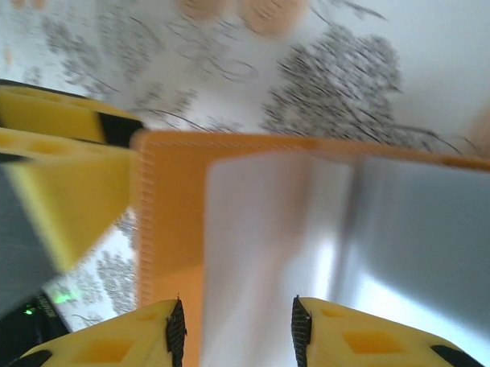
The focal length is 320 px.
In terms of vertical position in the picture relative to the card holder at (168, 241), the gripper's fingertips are further down.
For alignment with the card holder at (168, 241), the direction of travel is left.
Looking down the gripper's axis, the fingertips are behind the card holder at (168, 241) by 1.8 centimetres.
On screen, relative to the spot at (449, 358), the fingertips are higher.
